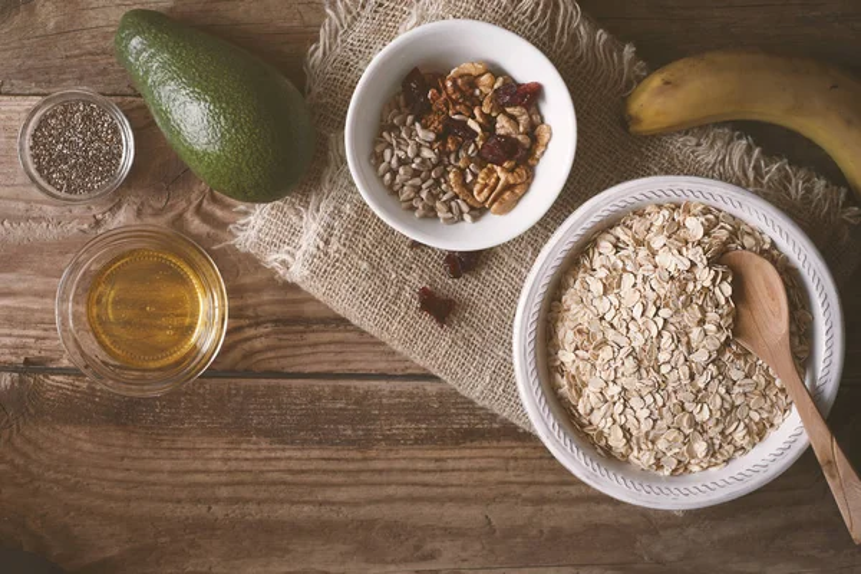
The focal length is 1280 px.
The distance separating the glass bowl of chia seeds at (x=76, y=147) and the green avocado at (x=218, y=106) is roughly 4 inches.
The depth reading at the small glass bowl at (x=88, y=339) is 27 inches.
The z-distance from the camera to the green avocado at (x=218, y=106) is 24 inches.
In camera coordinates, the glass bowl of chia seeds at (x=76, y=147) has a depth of 27 inches.
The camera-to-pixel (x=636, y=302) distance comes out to 24 inches.
